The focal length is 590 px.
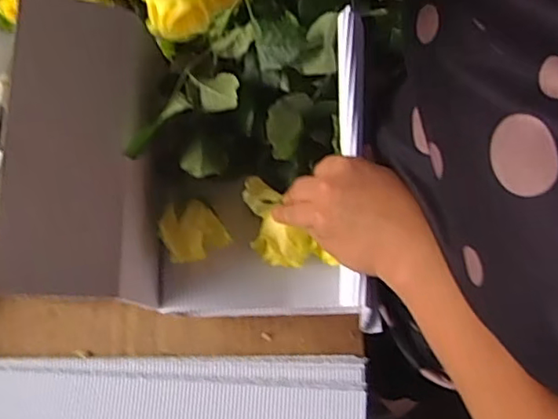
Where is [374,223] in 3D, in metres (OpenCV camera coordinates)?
(0.057, 0.008, 0.344)

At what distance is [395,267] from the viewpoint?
33.8cm

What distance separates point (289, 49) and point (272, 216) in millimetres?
123

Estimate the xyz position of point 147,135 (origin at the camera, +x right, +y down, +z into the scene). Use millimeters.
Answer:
(-92, -52, 418)

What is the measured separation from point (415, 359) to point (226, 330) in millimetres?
175

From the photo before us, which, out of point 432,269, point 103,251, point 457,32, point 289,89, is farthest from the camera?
point 289,89

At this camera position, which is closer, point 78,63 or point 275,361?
point 78,63

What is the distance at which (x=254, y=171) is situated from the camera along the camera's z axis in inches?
18.38

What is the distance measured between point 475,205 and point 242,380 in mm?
312

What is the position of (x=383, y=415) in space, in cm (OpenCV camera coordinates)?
(22.0, 43.4, 121.8)

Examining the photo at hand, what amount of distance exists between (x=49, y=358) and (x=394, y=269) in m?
0.360

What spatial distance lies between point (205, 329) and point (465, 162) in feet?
1.118

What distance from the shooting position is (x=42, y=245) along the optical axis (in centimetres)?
38.5

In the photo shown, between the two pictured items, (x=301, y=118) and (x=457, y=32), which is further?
(x=301, y=118)

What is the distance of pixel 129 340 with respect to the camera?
21.58 inches

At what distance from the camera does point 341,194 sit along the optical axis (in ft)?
1.168

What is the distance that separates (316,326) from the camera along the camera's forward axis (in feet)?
1.771

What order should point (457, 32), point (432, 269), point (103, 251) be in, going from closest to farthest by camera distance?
point (457, 32) < point (432, 269) < point (103, 251)

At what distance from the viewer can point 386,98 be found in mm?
452

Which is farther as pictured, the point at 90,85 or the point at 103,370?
the point at 103,370

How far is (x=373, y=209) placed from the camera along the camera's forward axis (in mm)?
346

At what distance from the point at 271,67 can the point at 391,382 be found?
0.949 m

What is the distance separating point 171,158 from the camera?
47.6 cm
